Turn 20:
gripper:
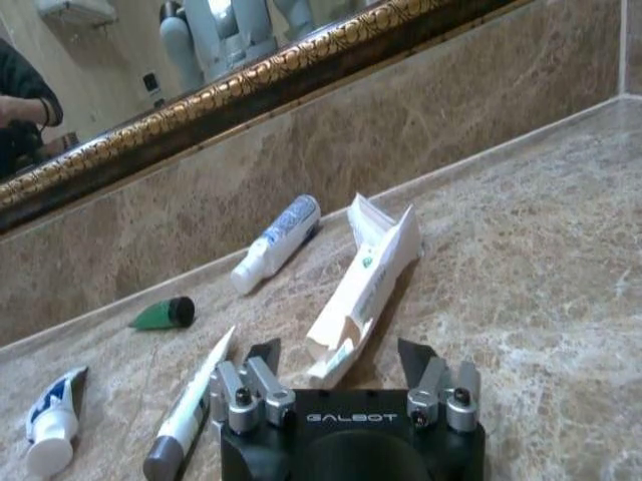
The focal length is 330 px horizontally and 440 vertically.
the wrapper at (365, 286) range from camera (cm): 24.3
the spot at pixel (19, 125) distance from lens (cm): 130.0
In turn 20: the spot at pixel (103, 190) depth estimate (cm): 47.8
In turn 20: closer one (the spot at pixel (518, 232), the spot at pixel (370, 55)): spot at pixel (518, 232)
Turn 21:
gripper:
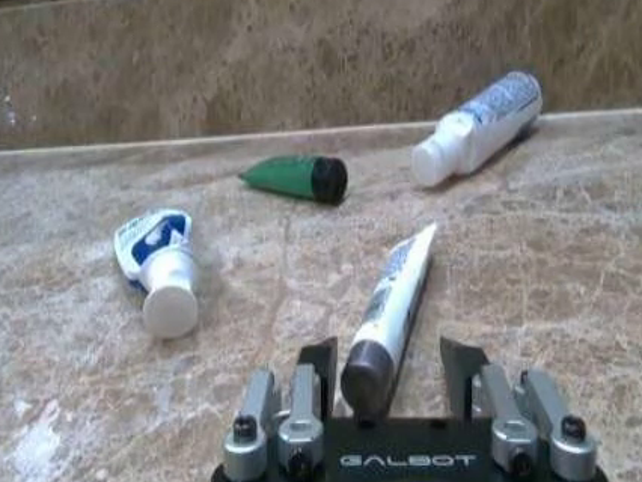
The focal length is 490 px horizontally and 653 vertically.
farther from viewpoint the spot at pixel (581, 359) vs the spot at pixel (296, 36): spot at pixel (296, 36)
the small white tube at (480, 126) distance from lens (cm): 36.3
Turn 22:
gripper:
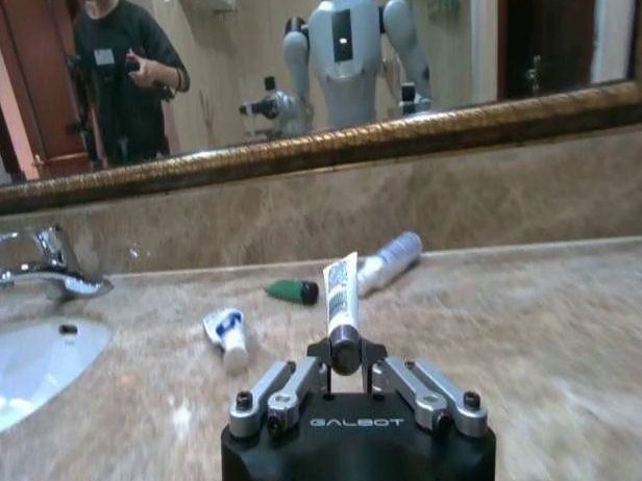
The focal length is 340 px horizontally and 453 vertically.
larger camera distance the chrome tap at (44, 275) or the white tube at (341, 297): chrome tap
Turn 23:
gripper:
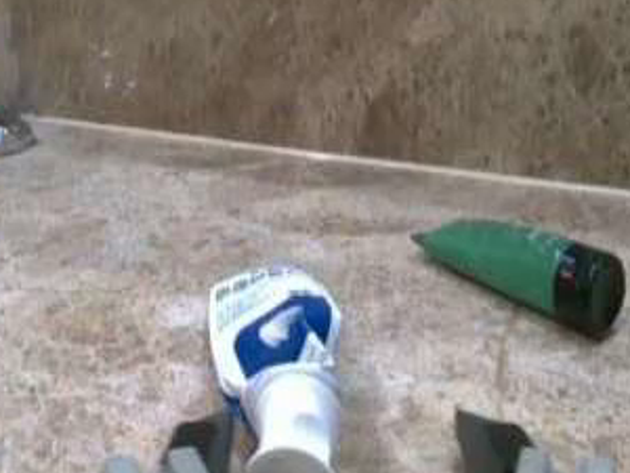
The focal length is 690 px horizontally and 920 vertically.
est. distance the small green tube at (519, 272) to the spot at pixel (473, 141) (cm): 14.1
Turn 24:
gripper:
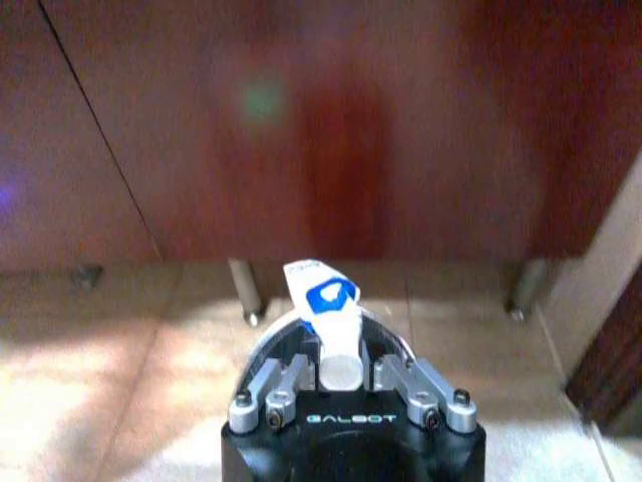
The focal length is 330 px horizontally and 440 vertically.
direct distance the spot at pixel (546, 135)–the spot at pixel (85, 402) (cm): 95.3
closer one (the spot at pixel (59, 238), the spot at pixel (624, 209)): spot at pixel (624, 209)
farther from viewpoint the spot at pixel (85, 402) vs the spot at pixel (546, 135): spot at pixel (85, 402)
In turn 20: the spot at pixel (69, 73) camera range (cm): 204.8
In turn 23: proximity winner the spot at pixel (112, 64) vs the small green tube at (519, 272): small green tube at (519, 272)
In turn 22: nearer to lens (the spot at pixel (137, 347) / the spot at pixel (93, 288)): spot at pixel (137, 347)
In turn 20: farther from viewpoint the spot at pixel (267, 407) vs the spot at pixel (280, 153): spot at pixel (280, 153)
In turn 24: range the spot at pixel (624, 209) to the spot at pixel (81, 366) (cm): 108.6
